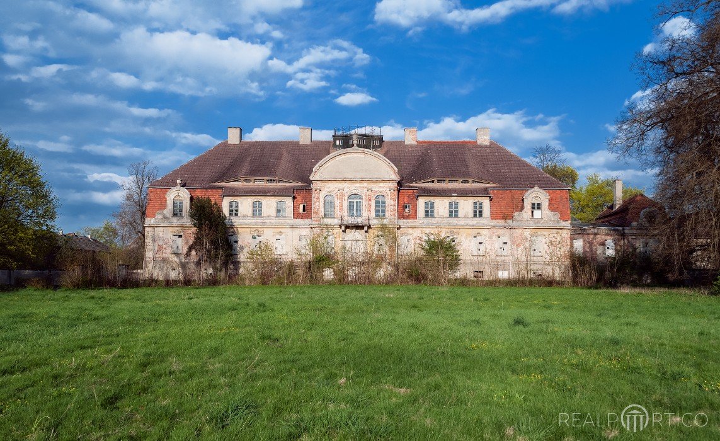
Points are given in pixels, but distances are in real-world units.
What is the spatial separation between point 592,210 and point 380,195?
3300 centimetres

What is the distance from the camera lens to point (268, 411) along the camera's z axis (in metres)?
5.62

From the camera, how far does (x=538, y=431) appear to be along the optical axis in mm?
5082

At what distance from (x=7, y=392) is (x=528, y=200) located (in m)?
38.9

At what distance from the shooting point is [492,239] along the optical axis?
40.3 metres

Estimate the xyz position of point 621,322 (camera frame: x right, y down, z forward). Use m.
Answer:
(6.89, 2.68, 12.57)

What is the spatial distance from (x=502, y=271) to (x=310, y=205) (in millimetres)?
17018

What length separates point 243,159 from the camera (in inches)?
1746

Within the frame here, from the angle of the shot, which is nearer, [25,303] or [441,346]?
[441,346]

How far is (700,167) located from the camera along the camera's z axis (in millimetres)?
20469

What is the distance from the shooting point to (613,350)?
29.0ft

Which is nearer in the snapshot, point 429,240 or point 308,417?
point 308,417

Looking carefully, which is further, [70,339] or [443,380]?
[70,339]

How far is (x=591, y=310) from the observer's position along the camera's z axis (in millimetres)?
15305

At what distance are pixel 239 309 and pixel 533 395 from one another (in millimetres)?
10805

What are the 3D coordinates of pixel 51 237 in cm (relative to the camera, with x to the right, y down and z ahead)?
(-2298, 125, 3556)

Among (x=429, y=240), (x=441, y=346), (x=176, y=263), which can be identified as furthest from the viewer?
(x=176, y=263)

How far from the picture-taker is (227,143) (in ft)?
153

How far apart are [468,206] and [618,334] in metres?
30.8

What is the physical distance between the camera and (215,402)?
589 centimetres

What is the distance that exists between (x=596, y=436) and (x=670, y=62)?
22.6 metres

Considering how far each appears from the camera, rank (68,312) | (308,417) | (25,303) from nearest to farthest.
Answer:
(308,417), (68,312), (25,303)

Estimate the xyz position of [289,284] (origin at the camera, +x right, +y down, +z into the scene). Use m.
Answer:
(-4.18, 3.79, 28.23)
